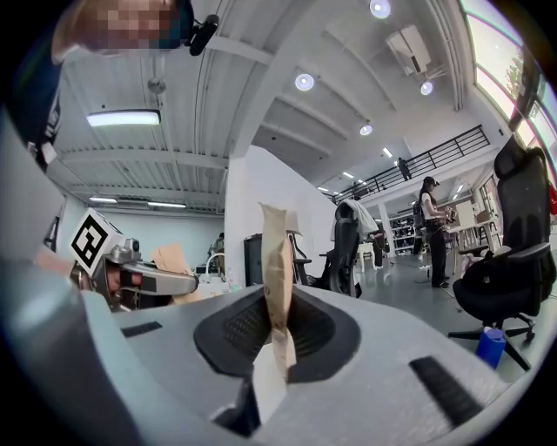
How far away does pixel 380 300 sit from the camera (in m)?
1.38

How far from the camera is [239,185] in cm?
190.9

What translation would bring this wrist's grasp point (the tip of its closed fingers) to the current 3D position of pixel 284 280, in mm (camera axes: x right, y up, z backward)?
(10, 15, 31)

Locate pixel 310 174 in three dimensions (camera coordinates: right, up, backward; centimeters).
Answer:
(189.4, 276.0, -783.9)

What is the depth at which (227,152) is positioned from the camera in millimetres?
2251

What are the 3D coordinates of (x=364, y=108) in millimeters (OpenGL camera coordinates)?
(3339, 4376, -3739)

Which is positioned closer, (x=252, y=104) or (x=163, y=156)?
(x=252, y=104)

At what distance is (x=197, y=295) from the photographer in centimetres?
15.8

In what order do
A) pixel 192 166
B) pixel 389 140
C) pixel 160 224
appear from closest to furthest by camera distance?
pixel 192 166 → pixel 160 224 → pixel 389 140

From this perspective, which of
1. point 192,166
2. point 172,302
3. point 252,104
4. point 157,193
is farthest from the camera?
point 157,193

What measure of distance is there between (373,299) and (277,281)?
226.0 centimetres

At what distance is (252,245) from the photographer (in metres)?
1.61

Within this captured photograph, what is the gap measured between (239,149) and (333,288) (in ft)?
7.01

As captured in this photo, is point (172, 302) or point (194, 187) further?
point (194, 187)

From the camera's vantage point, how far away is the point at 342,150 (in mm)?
6018

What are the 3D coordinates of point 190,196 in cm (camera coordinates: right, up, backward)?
(-266.7, 67.2, -344.9)

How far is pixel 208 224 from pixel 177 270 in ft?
16.22

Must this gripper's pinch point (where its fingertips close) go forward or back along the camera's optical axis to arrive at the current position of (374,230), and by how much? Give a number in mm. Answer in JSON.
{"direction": "forward", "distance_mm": 742}

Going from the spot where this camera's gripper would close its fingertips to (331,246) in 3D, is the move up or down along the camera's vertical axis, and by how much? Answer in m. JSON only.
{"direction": "down", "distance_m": 0.730}

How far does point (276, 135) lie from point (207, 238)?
507.9cm

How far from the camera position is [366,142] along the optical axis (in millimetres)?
4932

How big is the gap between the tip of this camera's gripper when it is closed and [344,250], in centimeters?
98.1

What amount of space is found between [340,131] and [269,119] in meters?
3.35

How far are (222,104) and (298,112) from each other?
14.782 ft

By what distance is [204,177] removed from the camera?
9.394 feet

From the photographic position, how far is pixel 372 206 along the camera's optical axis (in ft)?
16.15

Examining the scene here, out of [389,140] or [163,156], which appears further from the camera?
[389,140]
